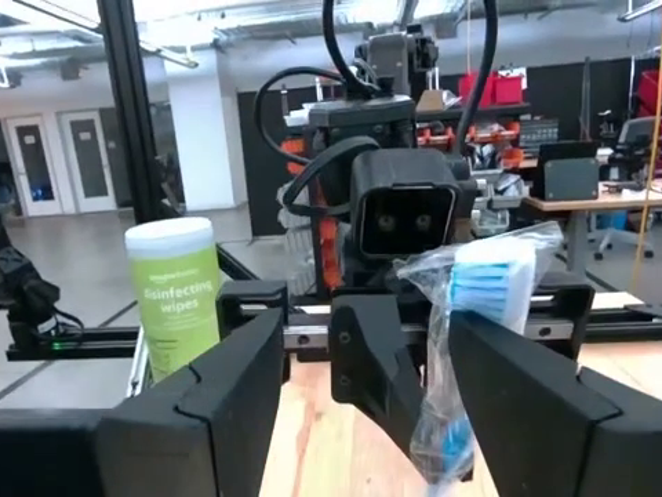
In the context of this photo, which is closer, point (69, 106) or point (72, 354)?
point (72, 354)

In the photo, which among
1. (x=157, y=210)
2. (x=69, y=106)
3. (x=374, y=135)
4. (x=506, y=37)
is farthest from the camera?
(x=69, y=106)

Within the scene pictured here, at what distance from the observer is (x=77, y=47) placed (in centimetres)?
480.2

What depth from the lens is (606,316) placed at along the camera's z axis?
64.3 centimetres

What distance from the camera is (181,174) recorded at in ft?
17.833

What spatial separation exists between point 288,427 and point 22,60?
5901mm

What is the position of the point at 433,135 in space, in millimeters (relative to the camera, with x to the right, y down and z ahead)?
(491, -538, 2132)

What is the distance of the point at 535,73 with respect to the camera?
173.97 inches

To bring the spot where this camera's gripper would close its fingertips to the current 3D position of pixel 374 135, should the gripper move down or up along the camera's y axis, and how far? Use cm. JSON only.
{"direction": "up", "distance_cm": 8.7}

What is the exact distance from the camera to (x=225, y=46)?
4988mm

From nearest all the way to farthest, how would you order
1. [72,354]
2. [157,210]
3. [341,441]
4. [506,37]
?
[341,441]
[157,210]
[72,354]
[506,37]

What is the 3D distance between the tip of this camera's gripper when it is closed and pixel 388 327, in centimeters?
8.7

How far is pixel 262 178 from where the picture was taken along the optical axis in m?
4.413

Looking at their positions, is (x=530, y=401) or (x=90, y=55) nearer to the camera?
(x=530, y=401)

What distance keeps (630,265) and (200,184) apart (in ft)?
14.695

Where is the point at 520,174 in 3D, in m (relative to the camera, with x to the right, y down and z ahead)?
(0.937, -0.364, 2.203)

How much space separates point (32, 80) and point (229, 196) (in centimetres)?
253.6

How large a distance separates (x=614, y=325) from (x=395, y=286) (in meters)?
0.529

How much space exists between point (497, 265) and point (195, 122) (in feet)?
18.417

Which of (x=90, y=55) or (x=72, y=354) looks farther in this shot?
(x=90, y=55)

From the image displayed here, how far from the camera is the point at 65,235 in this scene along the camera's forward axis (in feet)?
16.764

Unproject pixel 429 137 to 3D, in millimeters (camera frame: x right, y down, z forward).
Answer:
(470, -529, 2126)

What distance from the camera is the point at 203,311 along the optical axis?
54.3 centimetres

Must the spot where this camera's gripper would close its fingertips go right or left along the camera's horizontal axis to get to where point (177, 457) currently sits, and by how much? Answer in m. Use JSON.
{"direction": "left", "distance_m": 0.025}

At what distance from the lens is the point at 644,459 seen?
50 millimetres

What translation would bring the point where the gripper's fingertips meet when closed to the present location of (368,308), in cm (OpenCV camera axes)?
(0.8, 0.8, 9.0)

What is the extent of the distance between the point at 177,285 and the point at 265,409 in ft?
1.537
